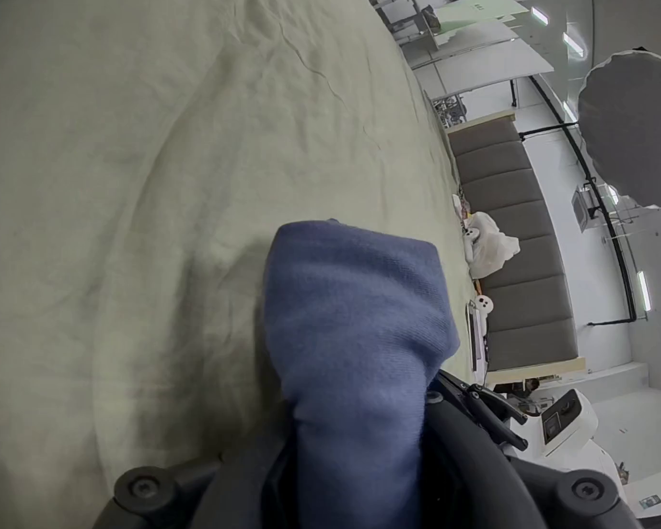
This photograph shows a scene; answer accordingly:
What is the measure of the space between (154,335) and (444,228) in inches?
21.77

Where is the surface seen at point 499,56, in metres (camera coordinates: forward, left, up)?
(2.000, -1.761, 2.334)

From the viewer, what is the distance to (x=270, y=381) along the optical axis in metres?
0.11

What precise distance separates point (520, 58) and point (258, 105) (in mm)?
3369

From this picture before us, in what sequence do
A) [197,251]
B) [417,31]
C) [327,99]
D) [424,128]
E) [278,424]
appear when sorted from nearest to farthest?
[278,424]
[197,251]
[327,99]
[424,128]
[417,31]

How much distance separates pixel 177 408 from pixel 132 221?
0.06 meters

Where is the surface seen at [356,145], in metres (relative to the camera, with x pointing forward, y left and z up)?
(0.232, -0.022, 0.109)

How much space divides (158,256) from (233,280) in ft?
0.11

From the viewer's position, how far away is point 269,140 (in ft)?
0.44

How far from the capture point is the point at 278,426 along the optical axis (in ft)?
0.24

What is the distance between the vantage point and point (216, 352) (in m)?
0.09

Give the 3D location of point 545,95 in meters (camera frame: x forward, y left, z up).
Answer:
(5.027, -5.887, 4.927)

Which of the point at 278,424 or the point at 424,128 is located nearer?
the point at 278,424

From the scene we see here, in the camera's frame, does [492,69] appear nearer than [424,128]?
No

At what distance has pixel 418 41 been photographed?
2.91 m

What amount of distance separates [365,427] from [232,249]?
0.08 metres

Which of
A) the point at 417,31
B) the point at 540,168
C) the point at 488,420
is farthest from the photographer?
the point at 540,168

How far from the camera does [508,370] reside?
2.500 feet

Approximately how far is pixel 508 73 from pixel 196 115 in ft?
10.17

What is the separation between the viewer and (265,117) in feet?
0.44

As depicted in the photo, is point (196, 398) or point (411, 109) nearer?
point (196, 398)

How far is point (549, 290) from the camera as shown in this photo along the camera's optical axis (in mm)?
746

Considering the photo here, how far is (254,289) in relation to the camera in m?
0.12
